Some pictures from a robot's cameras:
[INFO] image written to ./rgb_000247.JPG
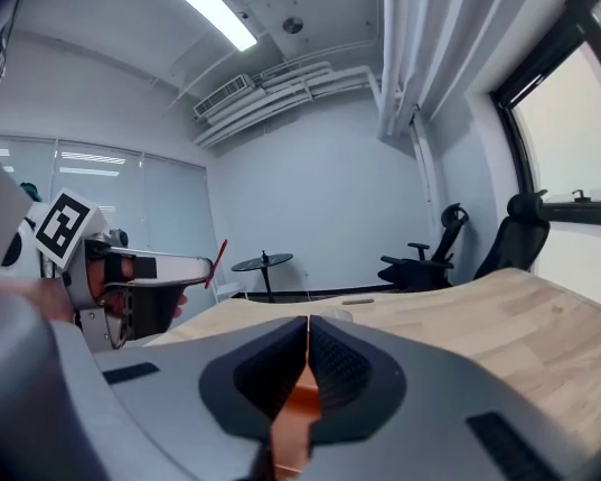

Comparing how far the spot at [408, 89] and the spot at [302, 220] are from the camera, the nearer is the spot at [408, 89].
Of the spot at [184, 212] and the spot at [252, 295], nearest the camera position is the spot at [184, 212].
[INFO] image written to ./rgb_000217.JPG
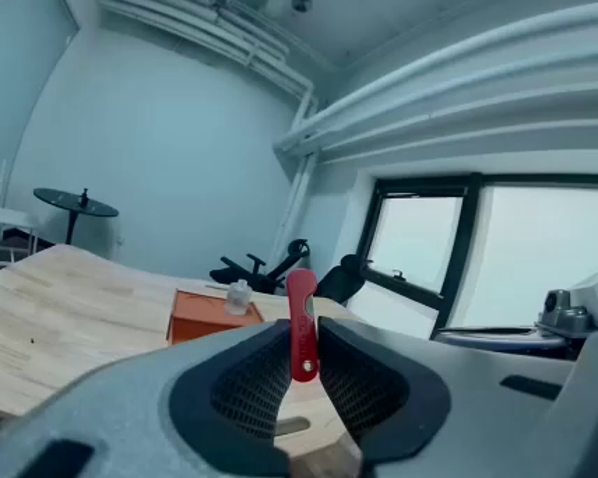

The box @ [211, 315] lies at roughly fifty centimetres from the camera.
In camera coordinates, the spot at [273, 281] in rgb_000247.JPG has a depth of two hundred fifty-three centimetres.
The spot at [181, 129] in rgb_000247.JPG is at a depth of one hundred ninety-eight centimetres.
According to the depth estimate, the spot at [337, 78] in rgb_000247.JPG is one hundred forty-six centimetres from the camera.
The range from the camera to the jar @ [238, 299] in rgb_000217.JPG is fifty-five centimetres.
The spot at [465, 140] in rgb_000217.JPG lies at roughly one hundred two centimetres from the camera.
